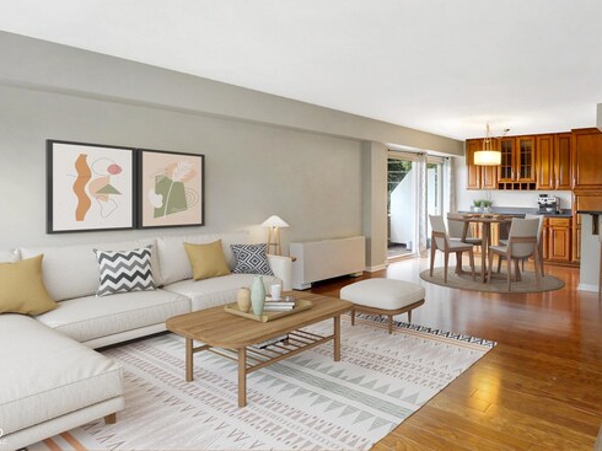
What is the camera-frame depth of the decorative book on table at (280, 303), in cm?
319.9
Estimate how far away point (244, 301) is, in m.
3.119
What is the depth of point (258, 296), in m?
3.033
